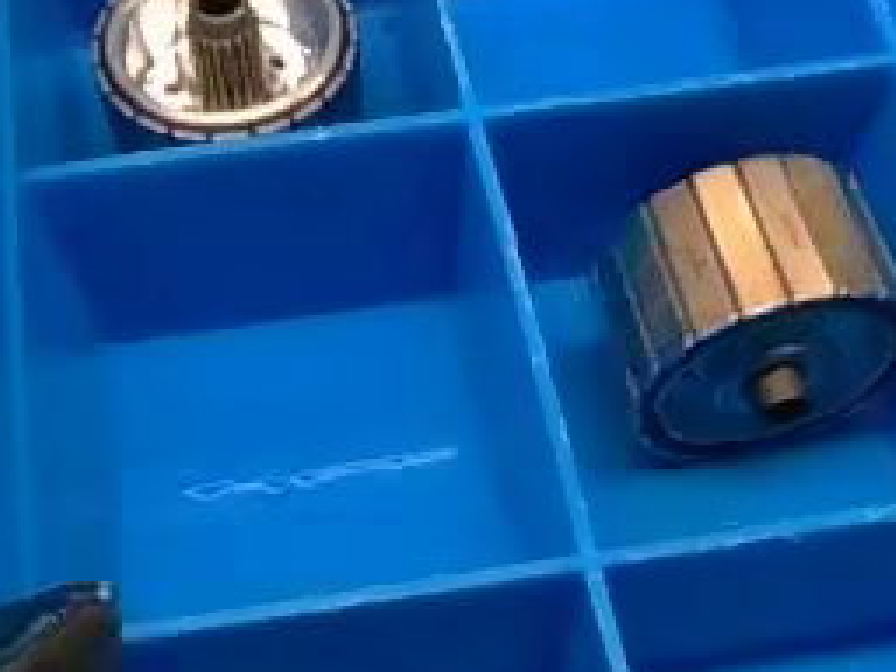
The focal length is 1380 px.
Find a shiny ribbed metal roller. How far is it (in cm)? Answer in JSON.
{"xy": [757, 299], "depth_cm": 14.8}
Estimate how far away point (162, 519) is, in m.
0.16
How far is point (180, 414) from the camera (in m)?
0.17
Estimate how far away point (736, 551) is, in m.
0.13
